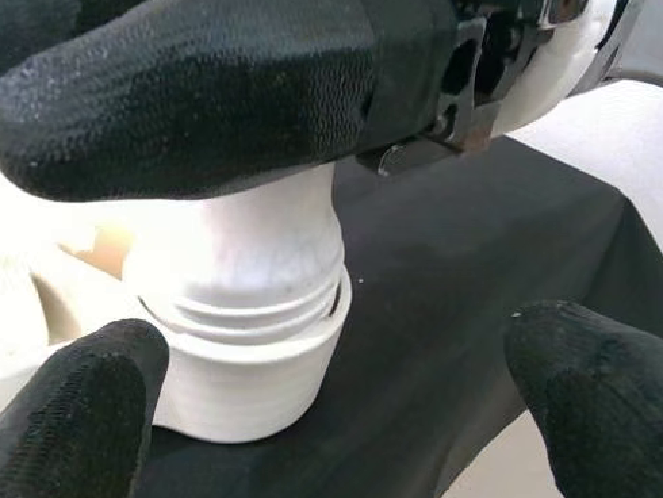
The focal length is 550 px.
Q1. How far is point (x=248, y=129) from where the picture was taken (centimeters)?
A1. 6.3 cm

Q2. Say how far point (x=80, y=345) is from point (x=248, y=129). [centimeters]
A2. 4.6 cm

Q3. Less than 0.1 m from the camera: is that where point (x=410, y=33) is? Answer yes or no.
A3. Yes

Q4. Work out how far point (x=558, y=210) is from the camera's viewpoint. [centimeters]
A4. 33.8 cm

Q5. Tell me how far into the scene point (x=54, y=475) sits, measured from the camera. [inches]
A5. 2.3 in

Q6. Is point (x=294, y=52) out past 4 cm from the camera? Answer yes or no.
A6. Yes

